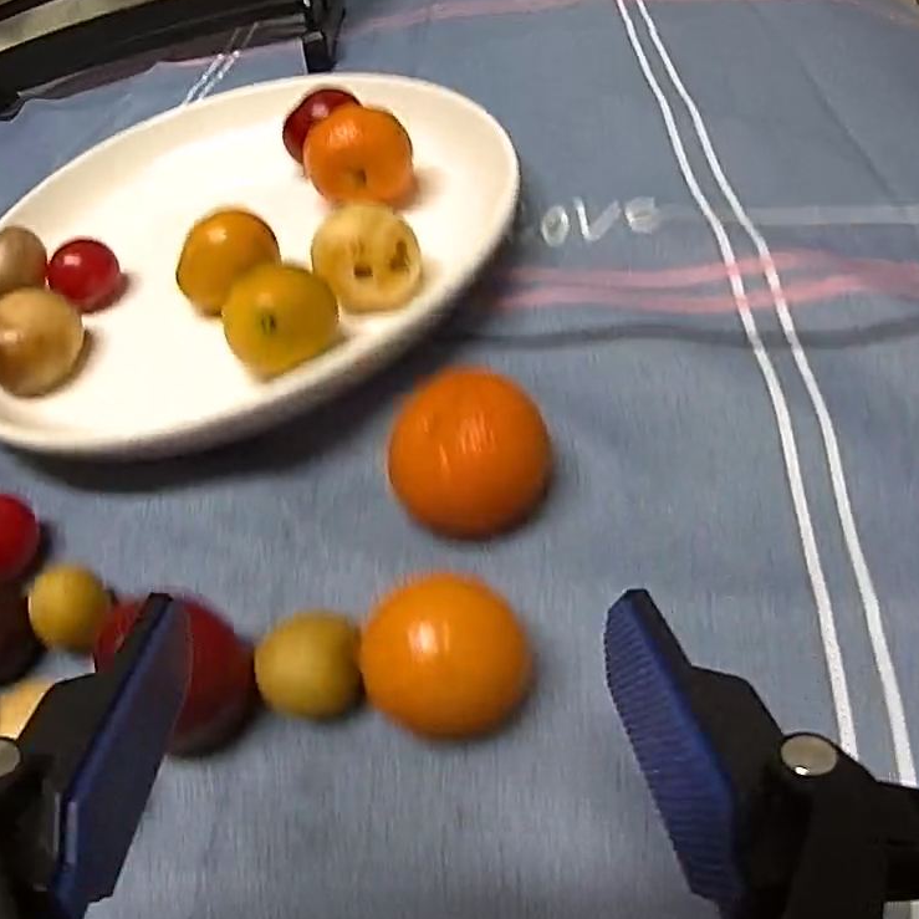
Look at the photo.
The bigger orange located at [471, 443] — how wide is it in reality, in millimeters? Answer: About 44 mm, judging by the image.
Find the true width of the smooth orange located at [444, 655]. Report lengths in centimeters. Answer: Somewhere near 3.7 cm.
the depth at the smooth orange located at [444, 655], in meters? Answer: The camera is 0.153 m from the smooth orange located at [444, 655].
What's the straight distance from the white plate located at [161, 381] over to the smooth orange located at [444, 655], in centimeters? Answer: roughly 16.8 cm
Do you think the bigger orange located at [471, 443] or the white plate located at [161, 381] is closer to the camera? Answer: Going with the bigger orange.
